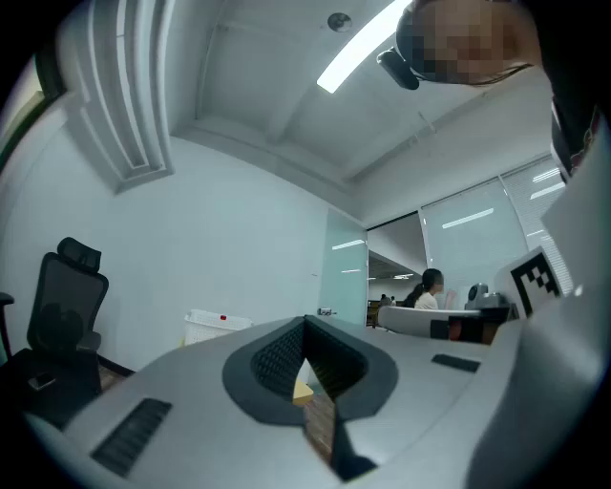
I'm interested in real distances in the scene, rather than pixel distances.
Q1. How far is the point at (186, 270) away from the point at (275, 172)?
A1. 5.4 feet.

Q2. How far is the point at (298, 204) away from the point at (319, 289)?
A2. 3.5 feet.

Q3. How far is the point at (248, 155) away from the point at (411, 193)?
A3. 7.8 feet.

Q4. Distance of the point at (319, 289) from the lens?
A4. 5.5 feet.

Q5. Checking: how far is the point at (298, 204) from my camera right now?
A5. 5.8 feet.

